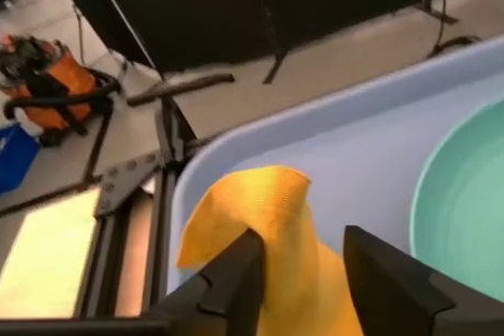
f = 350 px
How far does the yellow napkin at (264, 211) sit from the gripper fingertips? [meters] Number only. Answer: 0.016
